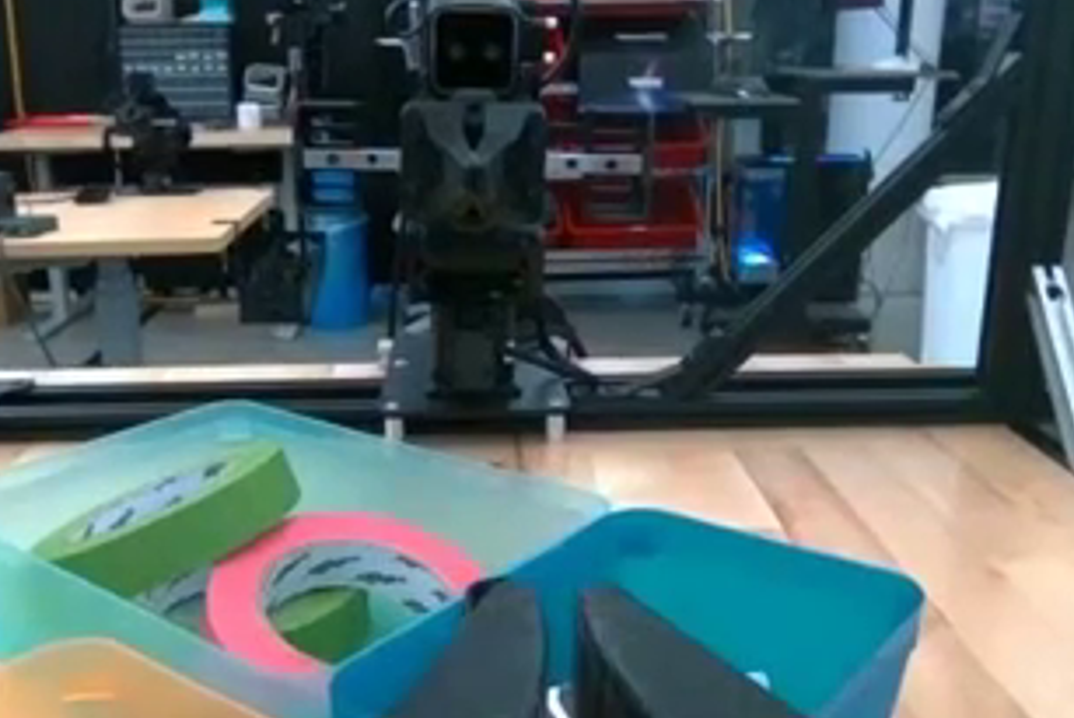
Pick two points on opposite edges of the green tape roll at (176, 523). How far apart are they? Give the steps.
Actual size ≈ 9.8 cm
Edges: (74, 572), (292, 470)
Apparent size = sqrt((292 - 74)^2 + (572 - 470)^2) = 241 px
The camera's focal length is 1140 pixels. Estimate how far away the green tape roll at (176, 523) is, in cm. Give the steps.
Distance from the camera = focal length * actual size / apparent size = 1140 * 9.8 / 241 = 46.4 cm
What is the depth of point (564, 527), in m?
0.480
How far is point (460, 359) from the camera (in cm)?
74.7
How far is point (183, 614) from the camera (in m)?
0.439
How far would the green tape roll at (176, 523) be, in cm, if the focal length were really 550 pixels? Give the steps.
Distance from the camera = focal length * actual size / apparent size = 550 * 9.8 / 241 = 22.4 cm
